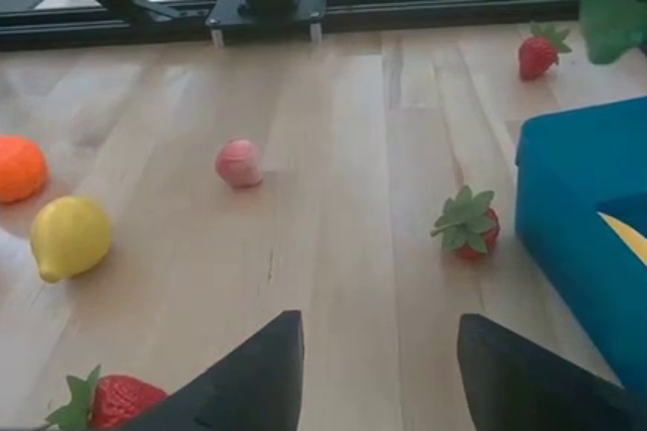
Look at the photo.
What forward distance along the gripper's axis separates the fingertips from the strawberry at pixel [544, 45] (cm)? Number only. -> 35.6
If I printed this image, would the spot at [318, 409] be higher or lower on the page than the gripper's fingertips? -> lower
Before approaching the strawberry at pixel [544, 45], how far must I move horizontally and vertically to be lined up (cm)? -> 17.0 to the right, 8.8 up
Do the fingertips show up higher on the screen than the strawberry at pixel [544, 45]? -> no
